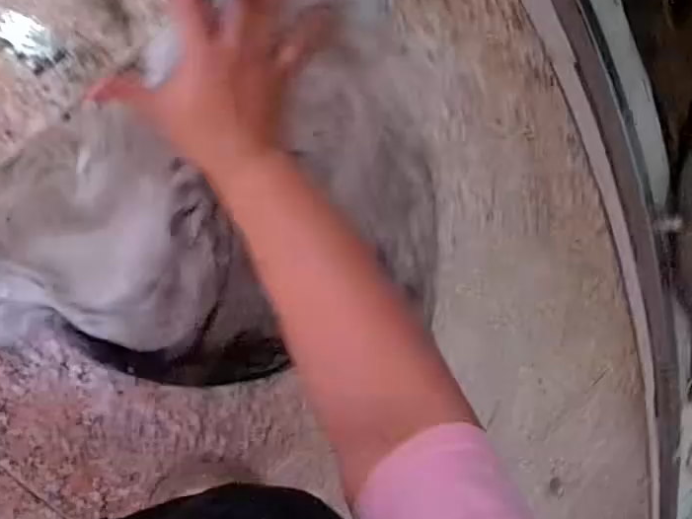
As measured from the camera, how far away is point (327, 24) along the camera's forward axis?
0.402 m

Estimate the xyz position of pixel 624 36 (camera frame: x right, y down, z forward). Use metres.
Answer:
(0.242, -0.163, 0.434)

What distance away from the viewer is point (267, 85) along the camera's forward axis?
1.248ft

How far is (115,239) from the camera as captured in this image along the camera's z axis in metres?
0.388

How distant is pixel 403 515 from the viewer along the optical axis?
264 millimetres

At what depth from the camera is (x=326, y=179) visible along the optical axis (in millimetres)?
439

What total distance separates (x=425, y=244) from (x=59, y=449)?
350 mm

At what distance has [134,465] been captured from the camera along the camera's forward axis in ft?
1.598

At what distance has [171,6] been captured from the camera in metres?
0.356

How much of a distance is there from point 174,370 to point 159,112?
203 millimetres

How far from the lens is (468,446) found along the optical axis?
29.1 cm

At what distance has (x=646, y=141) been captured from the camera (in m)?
0.477

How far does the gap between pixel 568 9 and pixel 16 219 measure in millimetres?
439

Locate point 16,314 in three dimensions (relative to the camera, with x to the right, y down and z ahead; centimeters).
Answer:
(-23.1, 4.3, 38.4)

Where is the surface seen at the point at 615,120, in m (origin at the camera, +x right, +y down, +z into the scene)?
(0.240, -0.105, 0.472)

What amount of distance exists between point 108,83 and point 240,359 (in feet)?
0.778

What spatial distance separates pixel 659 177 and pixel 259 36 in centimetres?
38.0
